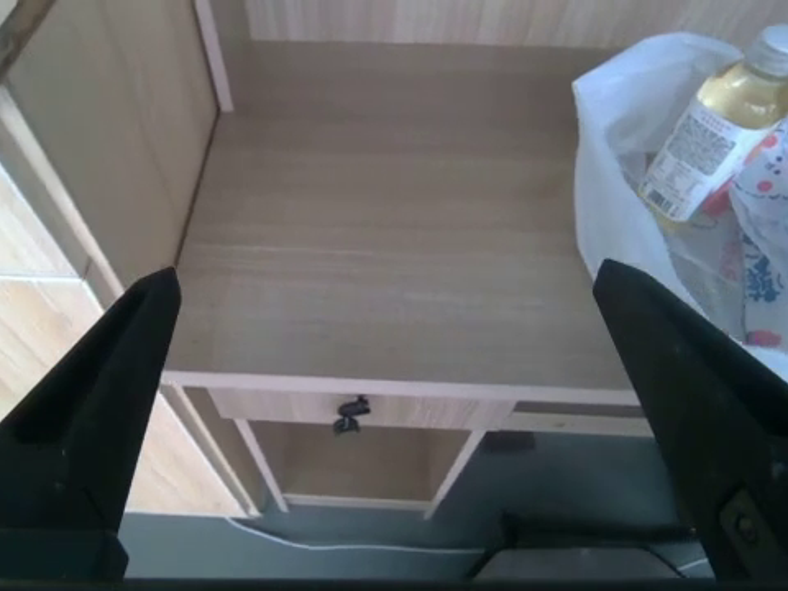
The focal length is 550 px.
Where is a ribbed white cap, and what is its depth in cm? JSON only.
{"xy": [782, 50], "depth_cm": 38.5}
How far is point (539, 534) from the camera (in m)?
1.04
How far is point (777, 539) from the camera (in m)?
0.08
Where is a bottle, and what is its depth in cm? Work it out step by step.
Location: (746, 99)
Edges: (698, 90), (757, 144)
Span in pixels = sqrt((757 - 698)^2 + (144 - 90)^2) = 80 px
True span ≈ 6.2 cm
Distance from the camera = focal length * true span / span in pixels = 550 * 6.2 / 80 = 42.6 cm
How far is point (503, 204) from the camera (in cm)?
53.9
